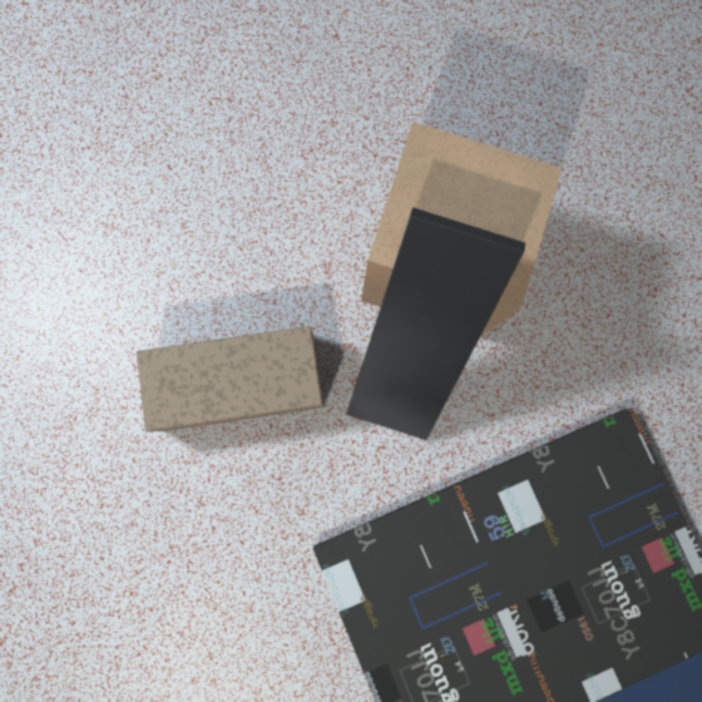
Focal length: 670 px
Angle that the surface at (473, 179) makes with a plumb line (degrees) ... 90 degrees
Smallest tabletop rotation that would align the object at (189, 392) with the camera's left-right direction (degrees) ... 9 degrees
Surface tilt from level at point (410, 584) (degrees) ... 0 degrees
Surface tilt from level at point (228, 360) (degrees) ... 0 degrees
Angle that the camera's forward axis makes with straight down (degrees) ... 7 degrees
